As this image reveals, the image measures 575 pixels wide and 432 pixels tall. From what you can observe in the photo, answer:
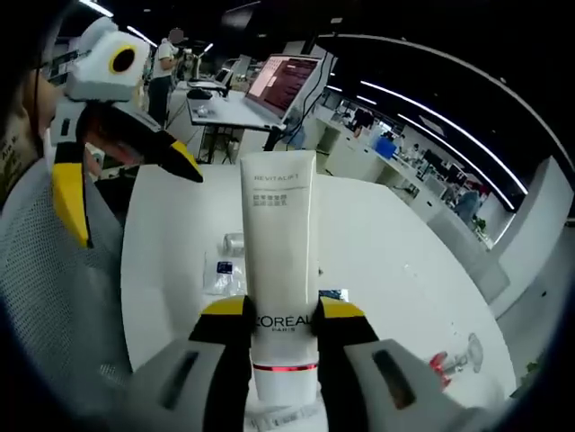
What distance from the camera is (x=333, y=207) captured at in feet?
1.725

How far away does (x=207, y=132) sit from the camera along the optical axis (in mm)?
1622

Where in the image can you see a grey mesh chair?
(54, 297)

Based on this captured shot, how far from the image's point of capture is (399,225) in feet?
2.066

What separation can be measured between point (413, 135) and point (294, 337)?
600.7 cm

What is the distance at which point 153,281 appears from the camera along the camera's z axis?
19.1cm

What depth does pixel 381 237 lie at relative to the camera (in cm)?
49.8

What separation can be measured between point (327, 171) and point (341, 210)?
2630 mm

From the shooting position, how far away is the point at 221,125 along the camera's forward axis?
15.85 inches

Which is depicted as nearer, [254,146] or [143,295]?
[143,295]

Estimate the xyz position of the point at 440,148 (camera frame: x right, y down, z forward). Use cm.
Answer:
(420.4, -180.9, 359.0)

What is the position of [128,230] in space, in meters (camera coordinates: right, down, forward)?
(-0.252, 0.024, 0.223)

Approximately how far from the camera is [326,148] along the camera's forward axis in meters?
3.722

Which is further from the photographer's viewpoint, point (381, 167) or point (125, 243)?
point (381, 167)

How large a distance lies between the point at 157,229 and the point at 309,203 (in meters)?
0.270

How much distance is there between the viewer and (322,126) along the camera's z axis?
3475 millimetres

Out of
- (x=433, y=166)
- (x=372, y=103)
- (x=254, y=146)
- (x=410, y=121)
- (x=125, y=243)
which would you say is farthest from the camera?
(x=372, y=103)

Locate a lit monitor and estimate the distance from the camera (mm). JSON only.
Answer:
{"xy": [280, 79], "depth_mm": 496}

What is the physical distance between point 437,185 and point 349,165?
1.643m
